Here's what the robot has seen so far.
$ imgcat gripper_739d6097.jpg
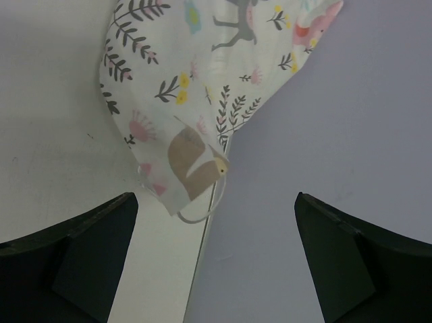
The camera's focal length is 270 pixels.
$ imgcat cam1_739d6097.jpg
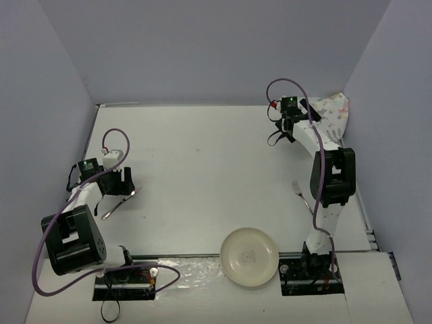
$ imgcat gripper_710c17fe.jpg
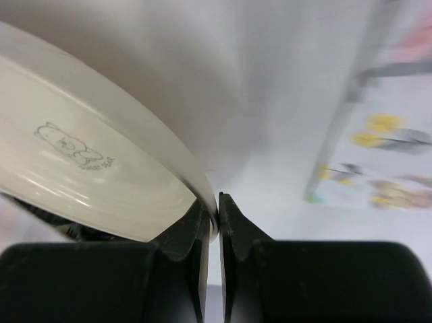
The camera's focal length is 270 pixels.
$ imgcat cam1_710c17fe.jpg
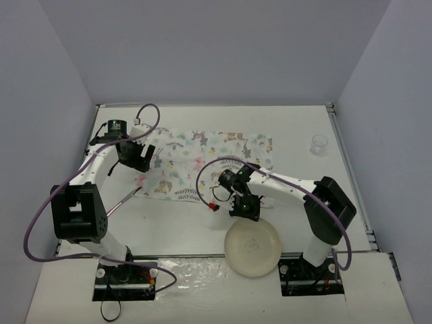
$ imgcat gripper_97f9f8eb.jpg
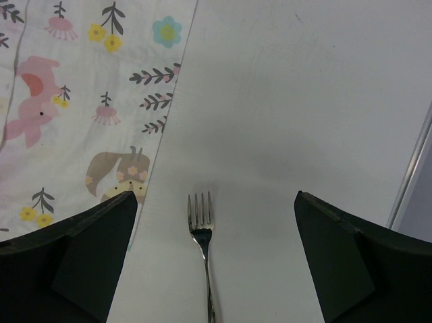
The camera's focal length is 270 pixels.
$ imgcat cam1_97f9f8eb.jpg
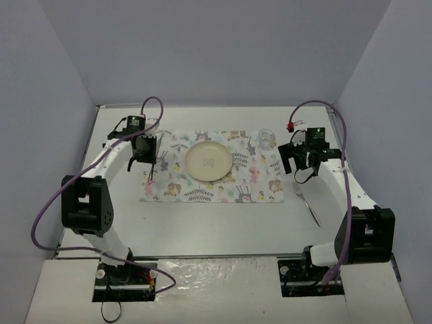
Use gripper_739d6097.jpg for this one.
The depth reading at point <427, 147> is 28 cm.
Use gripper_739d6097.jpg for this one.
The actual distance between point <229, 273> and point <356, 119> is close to 29 cm.
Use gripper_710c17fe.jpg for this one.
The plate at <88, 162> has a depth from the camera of 16 cm.
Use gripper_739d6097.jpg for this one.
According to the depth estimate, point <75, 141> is 21 cm from the camera.
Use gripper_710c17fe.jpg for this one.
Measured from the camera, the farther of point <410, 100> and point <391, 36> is point <410, 100>.
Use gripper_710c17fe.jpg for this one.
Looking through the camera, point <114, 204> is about 19 cm away.
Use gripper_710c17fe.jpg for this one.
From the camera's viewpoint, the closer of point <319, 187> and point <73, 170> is point <73, 170>.
